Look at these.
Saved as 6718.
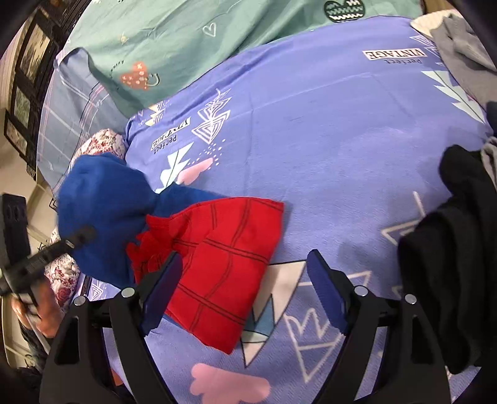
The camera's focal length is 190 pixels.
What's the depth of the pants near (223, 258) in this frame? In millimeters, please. 178 millimeters
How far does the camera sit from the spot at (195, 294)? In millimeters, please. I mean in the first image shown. 161 millimeters
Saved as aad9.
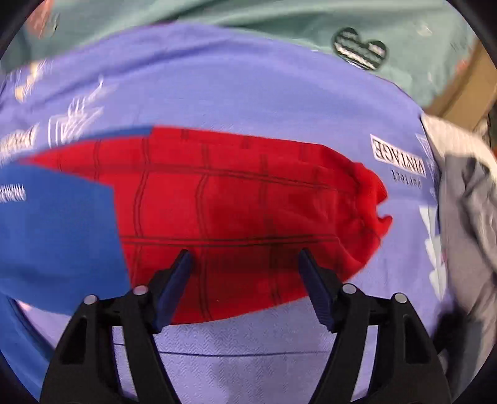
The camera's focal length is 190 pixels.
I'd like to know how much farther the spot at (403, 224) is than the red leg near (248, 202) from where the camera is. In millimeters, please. 42 millimeters
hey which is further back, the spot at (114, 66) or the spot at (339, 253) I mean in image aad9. the spot at (114, 66)
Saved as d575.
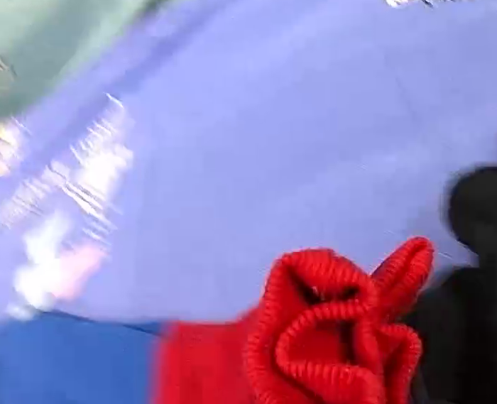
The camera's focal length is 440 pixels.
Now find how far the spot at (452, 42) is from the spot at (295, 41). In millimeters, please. 166 millimeters
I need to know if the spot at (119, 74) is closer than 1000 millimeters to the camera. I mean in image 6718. yep
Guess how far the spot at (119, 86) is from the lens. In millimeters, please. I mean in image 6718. 551 millimeters
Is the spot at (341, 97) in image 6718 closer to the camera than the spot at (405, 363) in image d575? nope
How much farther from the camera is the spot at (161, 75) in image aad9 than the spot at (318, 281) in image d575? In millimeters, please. 97 millimeters
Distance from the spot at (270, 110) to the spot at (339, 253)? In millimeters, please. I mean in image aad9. 159 millimeters
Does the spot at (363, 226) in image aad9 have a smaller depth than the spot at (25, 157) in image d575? yep
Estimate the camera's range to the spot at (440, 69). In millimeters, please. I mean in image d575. 328 millimeters
